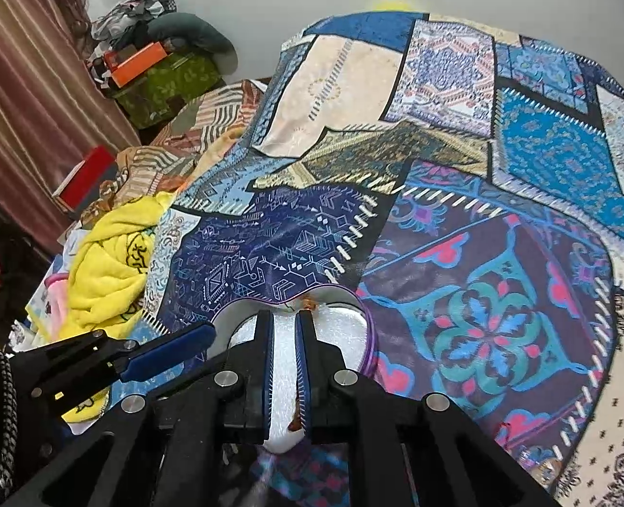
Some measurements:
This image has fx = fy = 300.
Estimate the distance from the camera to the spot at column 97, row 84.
44.5 inches
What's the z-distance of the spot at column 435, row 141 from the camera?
11.5 inches
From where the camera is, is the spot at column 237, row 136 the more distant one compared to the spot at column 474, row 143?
yep
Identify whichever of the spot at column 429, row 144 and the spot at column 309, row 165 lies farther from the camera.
the spot at column 309, row 165
